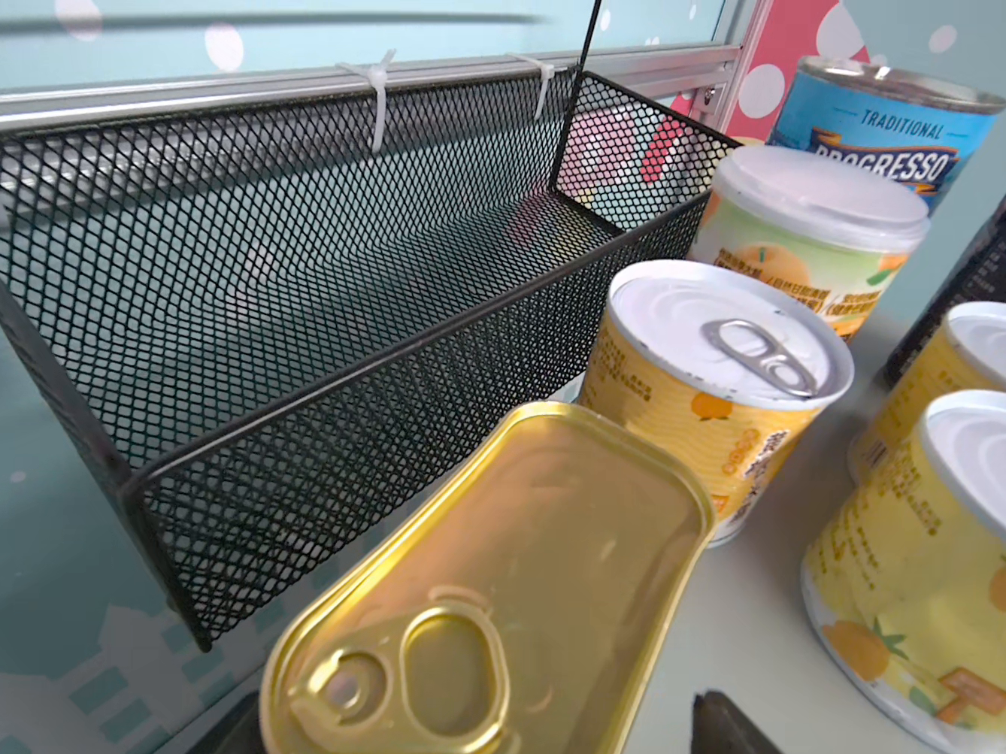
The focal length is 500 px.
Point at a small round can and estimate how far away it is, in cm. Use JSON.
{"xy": [1001, 571], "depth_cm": 11.0}
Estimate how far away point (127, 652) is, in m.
0.359
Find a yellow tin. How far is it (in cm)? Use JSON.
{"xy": [454, 681], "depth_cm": 8.2}
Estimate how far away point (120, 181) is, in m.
0.200
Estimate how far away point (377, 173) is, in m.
0.299
